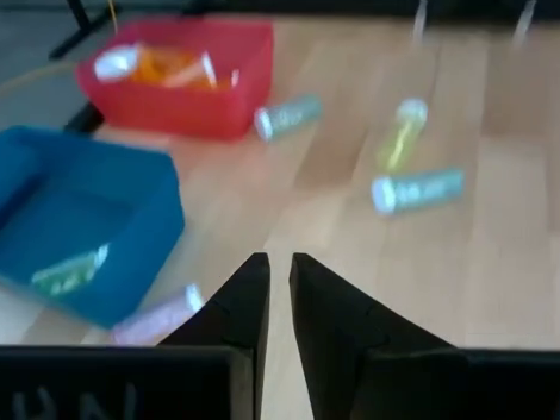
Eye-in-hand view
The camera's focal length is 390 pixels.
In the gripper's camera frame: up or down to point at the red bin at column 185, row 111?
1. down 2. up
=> 2. up
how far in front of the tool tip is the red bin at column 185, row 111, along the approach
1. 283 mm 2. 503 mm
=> 1. 283 mm
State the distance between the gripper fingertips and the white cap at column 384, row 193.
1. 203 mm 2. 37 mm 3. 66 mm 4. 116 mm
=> 1. 203 mm
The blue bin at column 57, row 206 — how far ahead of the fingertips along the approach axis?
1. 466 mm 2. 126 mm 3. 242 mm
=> 3. 242 mm
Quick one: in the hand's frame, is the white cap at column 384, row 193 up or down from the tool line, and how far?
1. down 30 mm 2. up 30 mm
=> 1. down 30 mm
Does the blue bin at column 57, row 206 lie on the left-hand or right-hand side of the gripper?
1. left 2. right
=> 1. left
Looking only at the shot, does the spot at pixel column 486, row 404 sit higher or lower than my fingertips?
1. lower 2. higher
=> 1. lower
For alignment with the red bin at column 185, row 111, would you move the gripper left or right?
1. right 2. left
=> 2. left
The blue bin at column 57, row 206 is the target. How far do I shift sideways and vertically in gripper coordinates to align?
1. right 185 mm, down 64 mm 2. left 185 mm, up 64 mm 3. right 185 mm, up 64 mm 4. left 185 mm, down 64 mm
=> 4. left 185 mm, down 64 mm
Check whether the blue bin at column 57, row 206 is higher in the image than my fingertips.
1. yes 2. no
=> 1. yes
